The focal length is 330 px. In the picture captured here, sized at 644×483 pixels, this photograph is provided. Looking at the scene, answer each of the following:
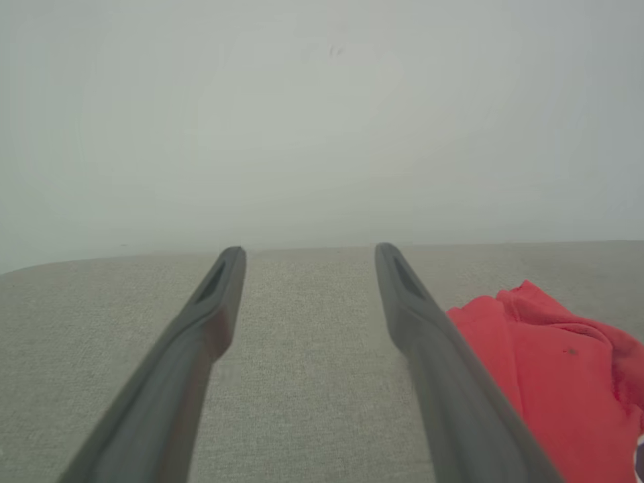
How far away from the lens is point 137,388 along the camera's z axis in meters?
0.061

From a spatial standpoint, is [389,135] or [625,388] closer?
[625,388]

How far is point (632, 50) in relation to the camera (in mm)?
525

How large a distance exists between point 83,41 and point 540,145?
0.754 metres

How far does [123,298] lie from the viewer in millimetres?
352

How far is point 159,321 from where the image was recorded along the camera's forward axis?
31.6cm

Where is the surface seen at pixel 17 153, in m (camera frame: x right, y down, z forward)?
(-0.482, -0.139, 0.499)

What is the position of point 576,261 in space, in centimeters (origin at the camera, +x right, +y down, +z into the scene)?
(34.7, 2.8, 43.9)

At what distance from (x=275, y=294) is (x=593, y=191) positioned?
68.6 centimetres

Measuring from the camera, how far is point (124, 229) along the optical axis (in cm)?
58.0

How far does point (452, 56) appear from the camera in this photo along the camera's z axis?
49.8 centimetres

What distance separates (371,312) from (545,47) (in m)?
0.528

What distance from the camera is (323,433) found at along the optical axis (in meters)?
0.225

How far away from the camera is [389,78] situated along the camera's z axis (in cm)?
50.4

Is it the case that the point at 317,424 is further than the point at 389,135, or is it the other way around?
the point at 389,135

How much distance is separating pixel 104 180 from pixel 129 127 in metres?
0.103

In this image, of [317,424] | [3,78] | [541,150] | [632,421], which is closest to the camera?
[632,421]

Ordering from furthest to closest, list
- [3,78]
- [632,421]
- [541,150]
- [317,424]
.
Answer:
[541,150] → [3,78] → [317,424] → [632,421]

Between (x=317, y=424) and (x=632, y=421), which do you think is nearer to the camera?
(x=632, y=421)

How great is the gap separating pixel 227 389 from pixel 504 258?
383mm

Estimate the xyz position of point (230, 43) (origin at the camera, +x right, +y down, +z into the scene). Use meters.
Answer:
(-0.132, -0.283, 0.459)

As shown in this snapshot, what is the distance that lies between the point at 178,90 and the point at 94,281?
294mm

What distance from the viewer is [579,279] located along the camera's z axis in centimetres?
39.7
